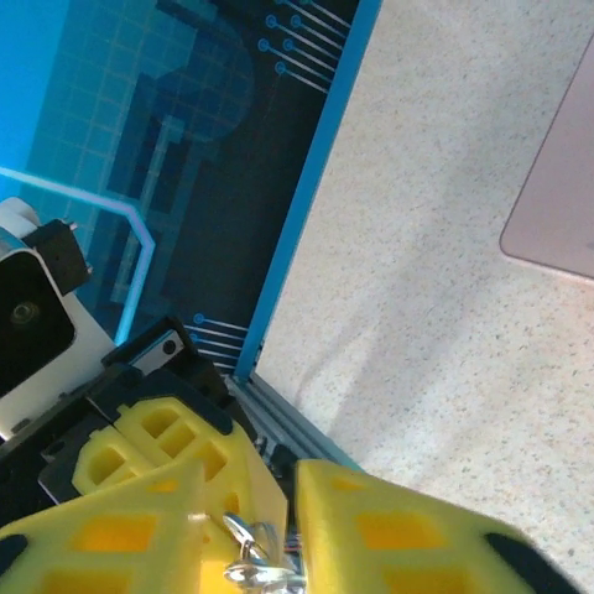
Compute the distance along the gripper's forward axis from the finger tips to the tin at <589, 186>. Measure in m. ~0.249 meters
For alignment with the tin at <589, 186>, is a left correction of the hand required? (Y/N) N
